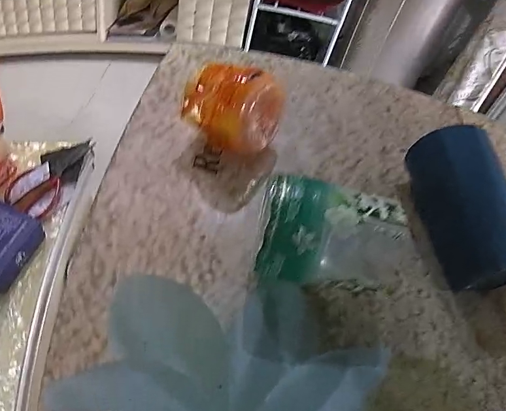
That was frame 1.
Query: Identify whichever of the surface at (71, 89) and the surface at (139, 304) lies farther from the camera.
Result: The farther one is the surface at (71, 89).
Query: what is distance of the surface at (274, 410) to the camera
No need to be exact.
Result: Approximately 0.20 m.
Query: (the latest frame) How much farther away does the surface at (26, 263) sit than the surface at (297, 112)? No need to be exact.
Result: About 0.18 m further away.
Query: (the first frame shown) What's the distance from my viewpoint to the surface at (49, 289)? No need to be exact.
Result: 0.55 m from the camera.
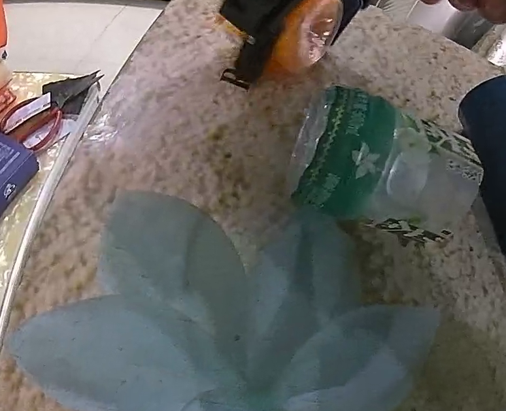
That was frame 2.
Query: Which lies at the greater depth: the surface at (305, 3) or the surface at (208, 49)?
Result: The surface at (208, 49) is further away.
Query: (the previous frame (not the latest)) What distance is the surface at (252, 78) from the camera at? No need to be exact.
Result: I'd estimate 0.27 m.
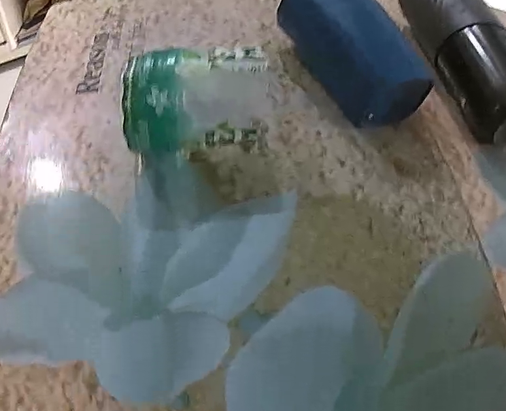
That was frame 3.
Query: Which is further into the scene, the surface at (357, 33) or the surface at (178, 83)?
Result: The surface at (357, 33), I'd say.
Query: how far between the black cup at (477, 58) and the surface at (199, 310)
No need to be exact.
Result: Just about 0.27 m.
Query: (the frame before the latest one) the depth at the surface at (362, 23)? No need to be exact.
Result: The surface at (362, 23) sits about 0.33 m away.
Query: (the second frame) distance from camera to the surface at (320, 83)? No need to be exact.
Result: Approximately 0.27 m.
